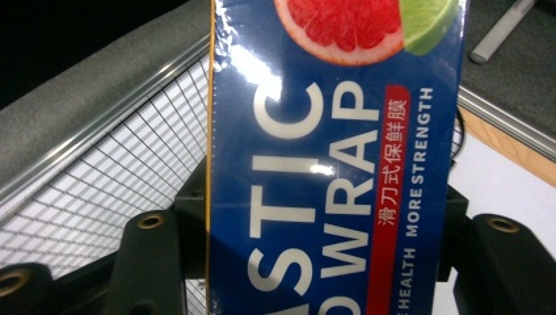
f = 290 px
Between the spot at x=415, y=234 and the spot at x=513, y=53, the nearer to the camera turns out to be the spot at x=415, y=234.
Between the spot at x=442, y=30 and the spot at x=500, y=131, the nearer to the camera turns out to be the spot at x=442, y=30.
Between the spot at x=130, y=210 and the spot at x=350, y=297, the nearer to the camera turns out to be the spot at x=350, y=297.
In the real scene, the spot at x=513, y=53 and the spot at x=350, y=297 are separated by 1498 mm, point to point.
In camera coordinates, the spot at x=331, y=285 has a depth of 61 mm.
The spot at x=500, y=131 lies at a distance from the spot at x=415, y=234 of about 430 mm.
